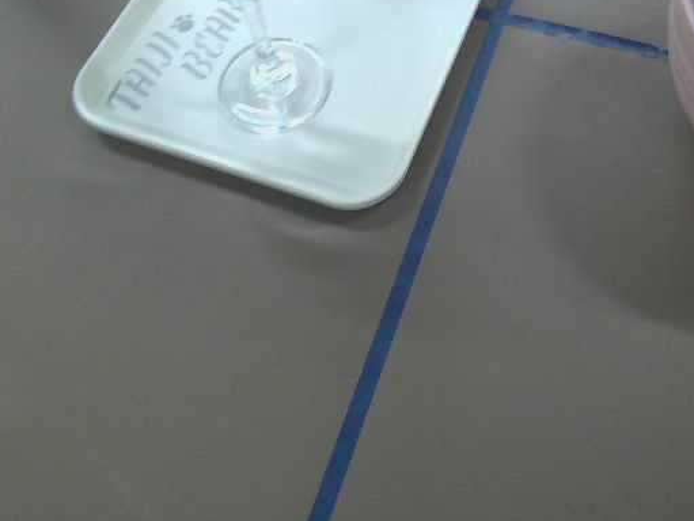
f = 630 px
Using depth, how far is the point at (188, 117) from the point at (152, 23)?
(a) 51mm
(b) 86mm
b
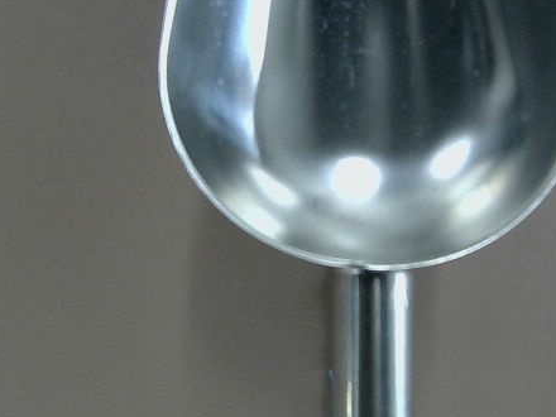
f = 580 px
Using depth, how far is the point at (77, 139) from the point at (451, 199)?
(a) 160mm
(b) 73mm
a
